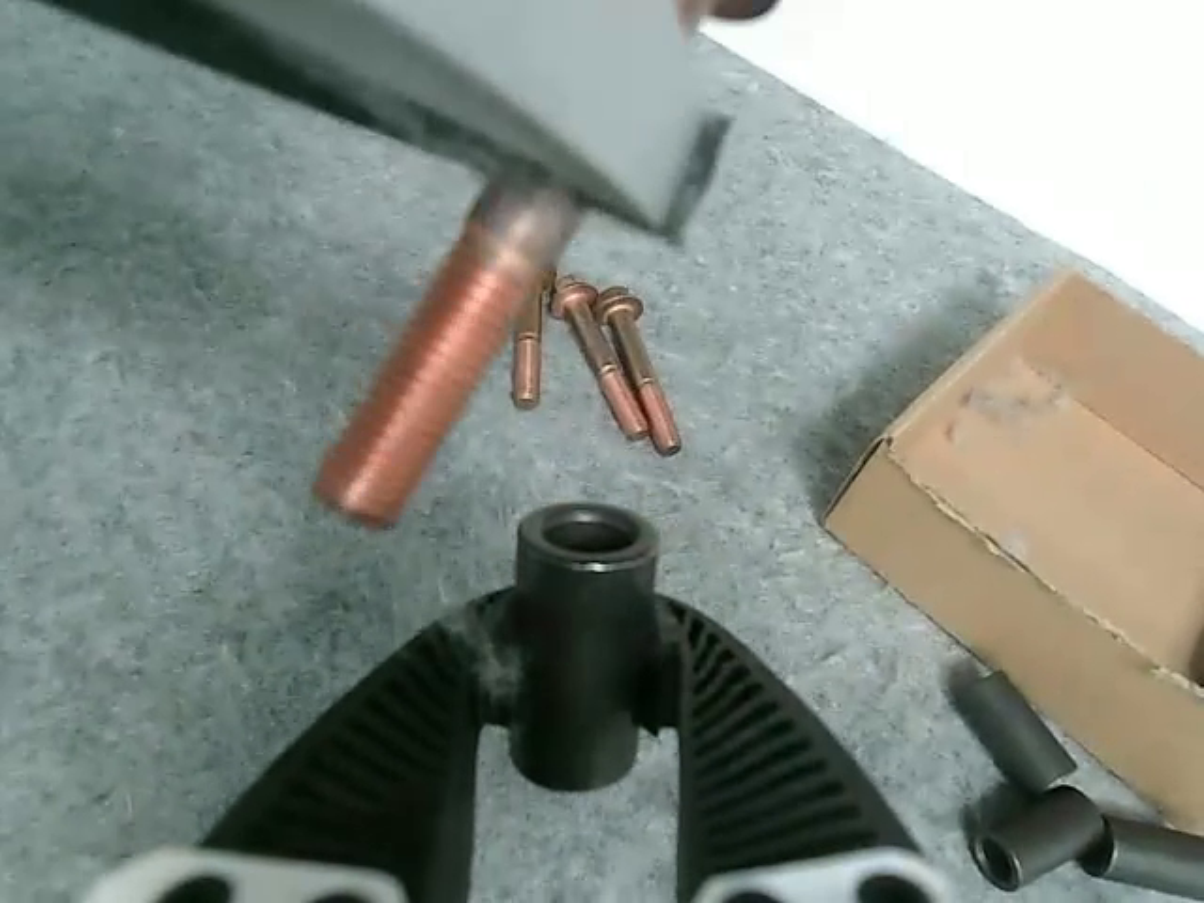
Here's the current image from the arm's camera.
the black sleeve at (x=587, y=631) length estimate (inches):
1.5
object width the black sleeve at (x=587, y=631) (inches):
0.7
